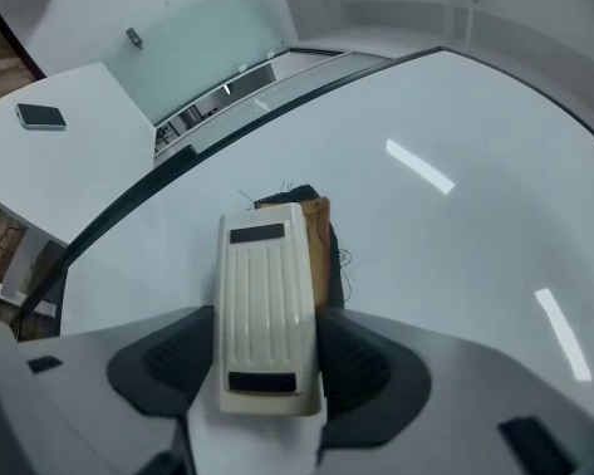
Looking at the cream ribbed eraser near (264,305) and the spot at pixel (293,197), what sits nearer the lens is the cream ribbed eraser near (264,305).
Taking depth into account, the spot at pixel (333,133) and the spot at pixel (290,255) are 6.0 inches apart.
Seen from the camera, the spot at pixel (333,133) lies further off than the spot at pixel (191,319) by about 4.4 inches.
The estimated depth of the spot at pixel (391,349) from the camera is 2.3 inches.
